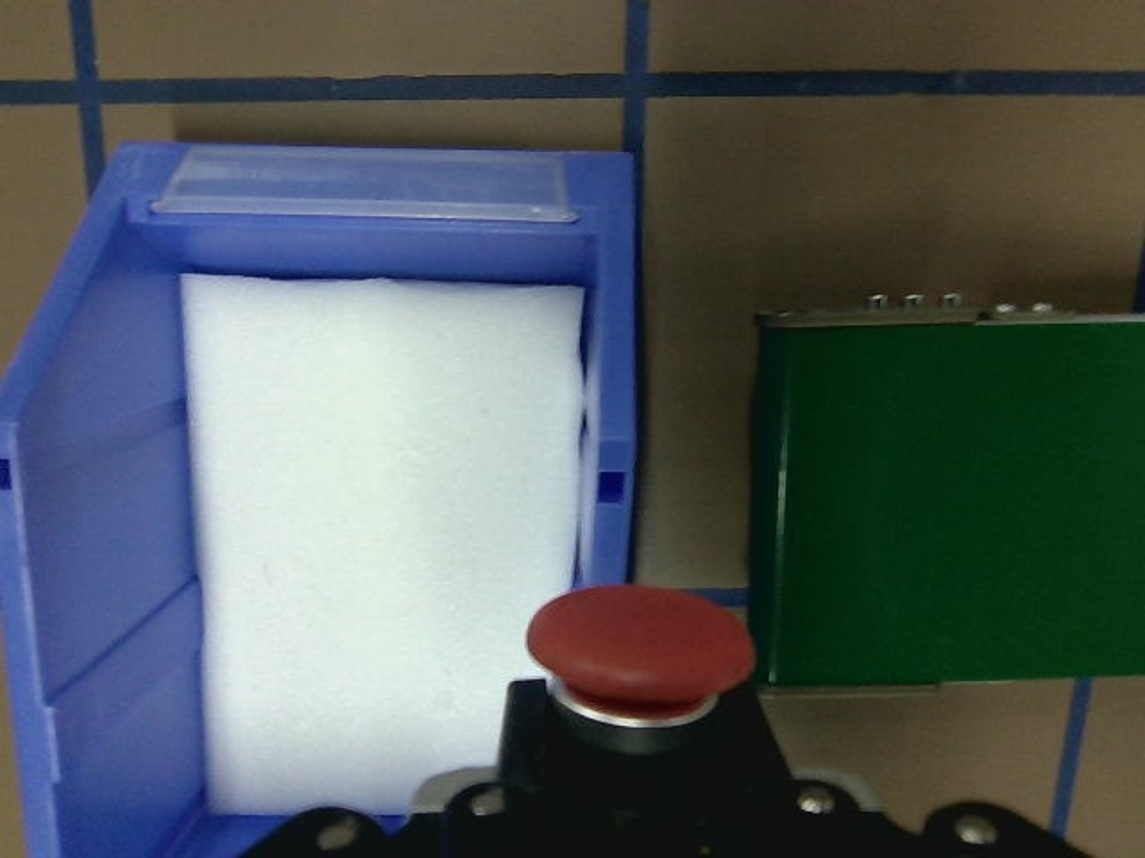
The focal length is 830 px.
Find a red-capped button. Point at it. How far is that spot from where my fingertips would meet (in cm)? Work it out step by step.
Where the fingertips would meet: at (641, 728), depth ~ 16.0 cm
Red-capped button: at (634, 647), depth ~ 14.6 cm
Ahead = object depth - fingertip depth = 14.6 - 16.0 = -1.4 cm
Right of the fingertips ~ -0.2 cm
Down from the fingertips ~ -2.0 cm
Distance = sqrt(ahead**2 + right**2 + down**2) = sqrt((-1.4)**2 + (-0.2)**2 + (-2.0)**2) = 2.4 cm
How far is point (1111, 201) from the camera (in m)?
0.377
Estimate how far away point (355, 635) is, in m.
0.380
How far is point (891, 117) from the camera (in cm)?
36.8
